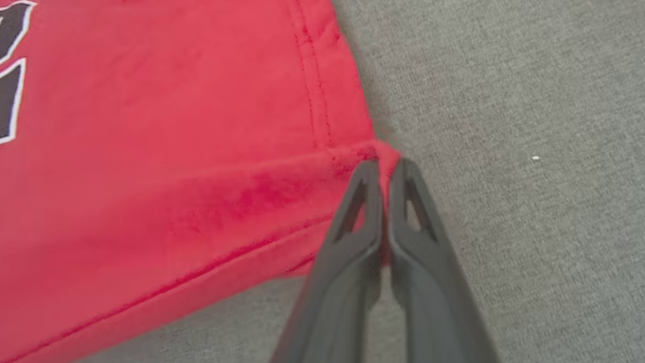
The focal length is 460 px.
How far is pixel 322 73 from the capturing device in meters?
0.18

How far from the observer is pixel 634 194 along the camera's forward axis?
149 millimetres

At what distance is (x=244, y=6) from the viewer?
0.21m

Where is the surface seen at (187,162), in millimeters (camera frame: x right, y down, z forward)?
(-51, -8, 187)

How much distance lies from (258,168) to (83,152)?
8.3cm

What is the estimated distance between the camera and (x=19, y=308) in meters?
0.19

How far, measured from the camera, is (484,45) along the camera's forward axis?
18.2cm

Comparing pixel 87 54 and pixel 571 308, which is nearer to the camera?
pixel 571 308

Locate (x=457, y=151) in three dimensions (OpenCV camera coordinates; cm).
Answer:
(5.3, -1.2, 17.3)

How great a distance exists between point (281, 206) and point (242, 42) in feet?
0.28

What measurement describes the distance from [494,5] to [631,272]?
0.12 metres

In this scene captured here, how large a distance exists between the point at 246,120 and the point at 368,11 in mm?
75

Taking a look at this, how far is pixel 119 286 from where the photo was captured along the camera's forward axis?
18.0 cm

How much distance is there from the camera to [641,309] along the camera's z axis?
0.14m

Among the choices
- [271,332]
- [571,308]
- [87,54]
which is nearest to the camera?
[571,308]

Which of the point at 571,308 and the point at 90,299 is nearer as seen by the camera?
the point at 571,308

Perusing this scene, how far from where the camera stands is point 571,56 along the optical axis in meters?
0.17

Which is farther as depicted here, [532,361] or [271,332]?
[271,332]

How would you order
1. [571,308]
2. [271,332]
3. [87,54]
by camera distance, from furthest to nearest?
[87,54] > [271,332] > [571,308]

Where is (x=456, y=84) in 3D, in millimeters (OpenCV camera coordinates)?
(55, -40, 180)

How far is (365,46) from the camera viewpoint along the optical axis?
0.650 feet

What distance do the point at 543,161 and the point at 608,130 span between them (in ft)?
0.09

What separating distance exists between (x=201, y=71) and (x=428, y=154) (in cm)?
10.4
